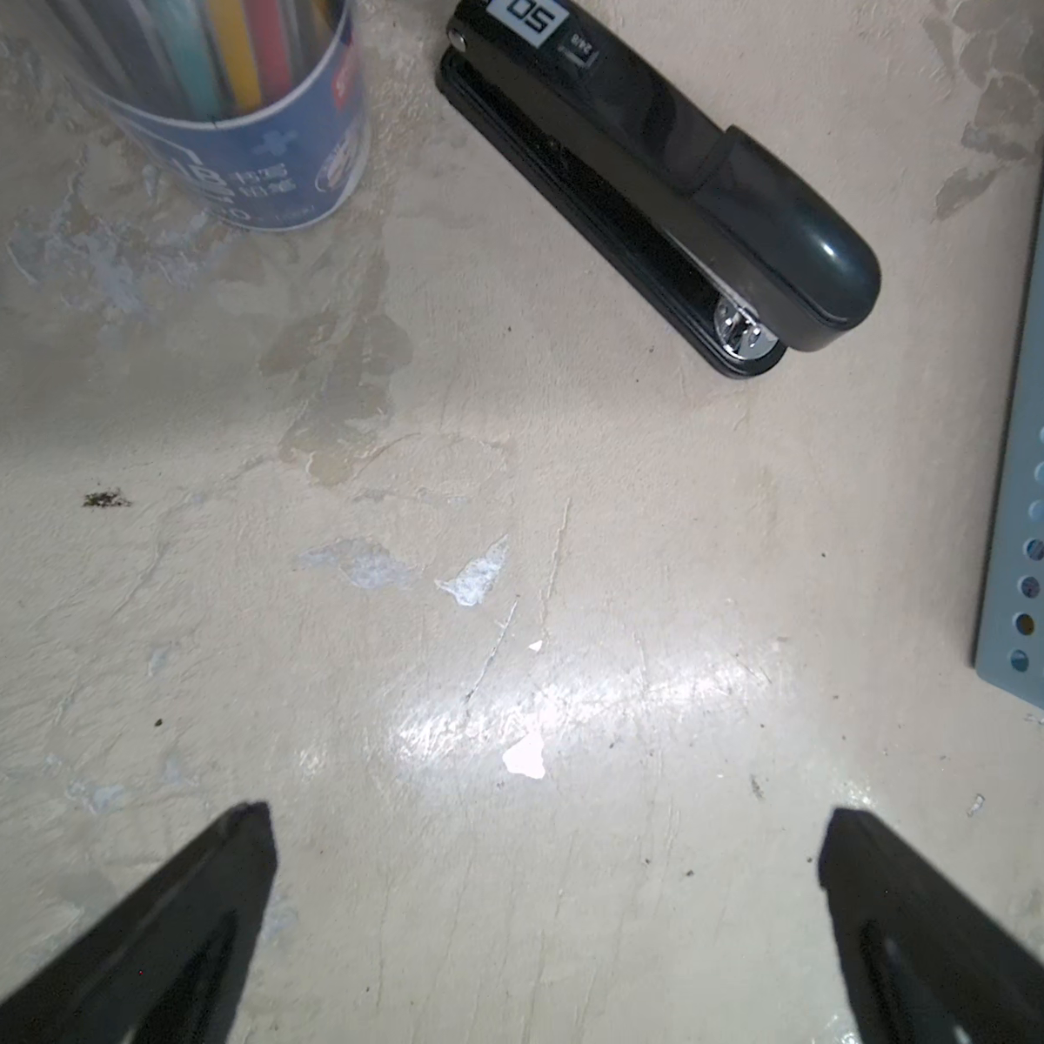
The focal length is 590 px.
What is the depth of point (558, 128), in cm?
17.8
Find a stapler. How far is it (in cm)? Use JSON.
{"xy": [658, 182], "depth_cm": 16.8}
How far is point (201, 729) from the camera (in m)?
0.199
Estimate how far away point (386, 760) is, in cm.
21.5
